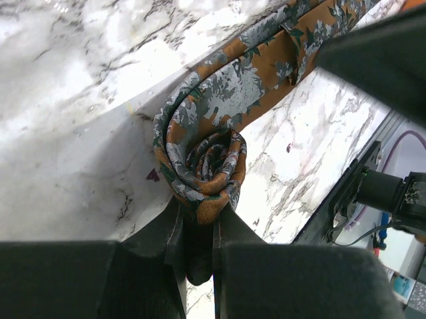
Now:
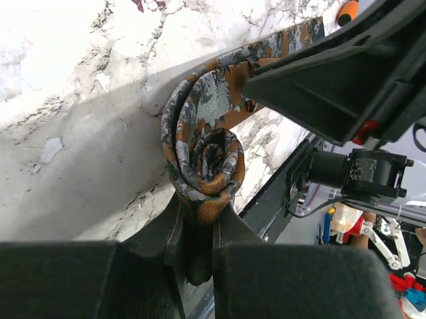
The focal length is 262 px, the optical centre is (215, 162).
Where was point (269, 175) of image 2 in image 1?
[307, 217]
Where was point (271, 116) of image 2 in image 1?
[307, 169]
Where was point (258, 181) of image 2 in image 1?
[294, 229]
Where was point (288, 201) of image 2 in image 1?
[331, 229]
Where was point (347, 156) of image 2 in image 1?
[403, 179]
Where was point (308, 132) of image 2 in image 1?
[356, 154]
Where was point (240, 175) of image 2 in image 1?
on the gripper
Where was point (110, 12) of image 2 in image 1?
[130, 201]
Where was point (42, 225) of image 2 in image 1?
out of view
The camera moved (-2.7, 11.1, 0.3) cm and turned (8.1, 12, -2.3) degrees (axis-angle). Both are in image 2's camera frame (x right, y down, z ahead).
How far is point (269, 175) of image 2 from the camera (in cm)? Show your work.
Same point in image 1: (307, 217)
Lens distortion: small
Corrected for the turn = (307, 217) rotated by (-8.1, -12, 2.3) degrees = (248, 256)
Shift in y = 256 - 175 = 81 px
Pixels from centre = 256 - 162 = 94 px
Depth = (focal length * move down - pixels from centre * move ahead) / shift = (262 * 11.1 - 94 * 0.3) / 81 = (2908.2 - 28.2) / 81 = 2880 / 81 = 35.6 cm
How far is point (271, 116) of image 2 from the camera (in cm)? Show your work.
Same point in image 1: (307, 169)
Lens distortion: small
Corrected for the turn = (307, 169) rotated by (-8.1, -12, 2.3) degrees = (249, 208)
Shift in y = 208 - 116 = 92 px
Pixels from centre = 208 - 162 = 46 px
Depth = (focal length * move down - pixels from centre * move ahead) / shift = (262 * 11.1 - 46 * 0.3) / 92 = (2908.2 - 13.8) / 92 = 2894.4 / 92 = 31.5 cm
